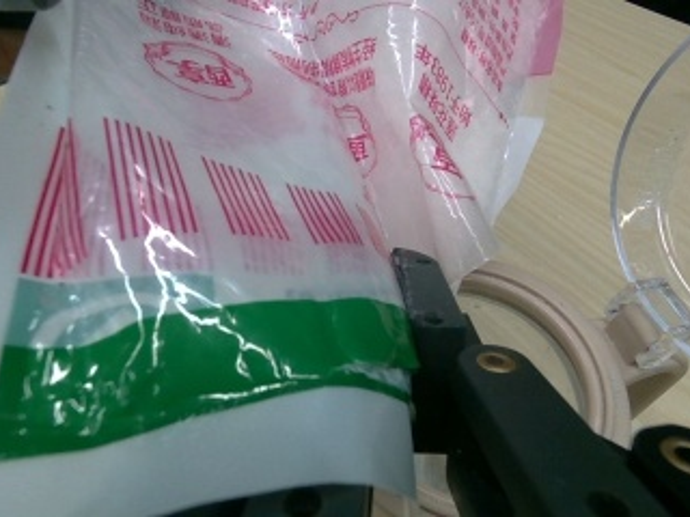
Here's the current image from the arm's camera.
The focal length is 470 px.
How far back from the lens is the point at (561, 147) in millimeters? 320
Tell me the distance from the viewpoint to the point at (596, 287). Report lengths in millimeters. 247
Give me the range from the camera to the point at (626, 197). Report lengths in millimeters. 122
The point at (430, 283) and the point at (546, 272): which is further from the camera? point at (546, 272)
Compute the depth of the point at (609, 429) in camera coordinates. Report lengths in millimeters. 111
Depth to the point at (615, 29), please. Report lengths in millimeters. 422
